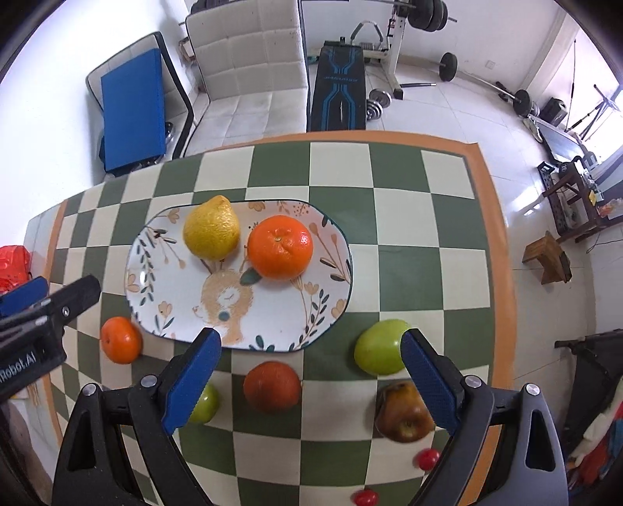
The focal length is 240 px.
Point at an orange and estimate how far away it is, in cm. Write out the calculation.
Location: (280, 246)
Edges: (248, 241), (312, 253)
Span in pixels = √((312 - 248)² + (253 - 241)²) = 65 px
Actual span ≈ 6.0 cm
Distance = focal length × actual span / span in pixels = 240 × 6.0 / 65 = 22.2 cm
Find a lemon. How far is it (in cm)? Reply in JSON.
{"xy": [210, 232], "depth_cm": 20.9}
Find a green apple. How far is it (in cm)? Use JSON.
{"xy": [377, 348], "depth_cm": 19.6}
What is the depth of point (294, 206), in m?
0.250
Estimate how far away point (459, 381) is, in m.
0.066
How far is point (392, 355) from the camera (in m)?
0.192
